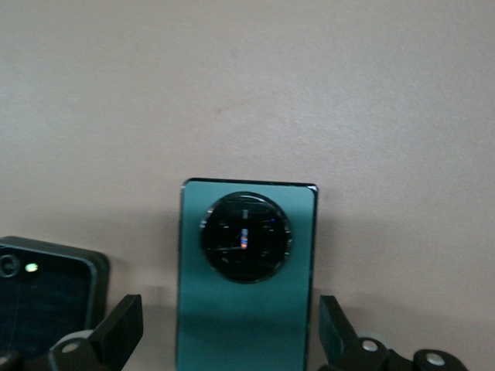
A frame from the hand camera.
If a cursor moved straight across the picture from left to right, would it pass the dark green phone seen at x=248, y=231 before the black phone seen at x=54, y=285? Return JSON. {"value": "no"}
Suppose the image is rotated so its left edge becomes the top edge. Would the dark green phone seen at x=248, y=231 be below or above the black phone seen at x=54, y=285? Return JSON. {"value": "below"}
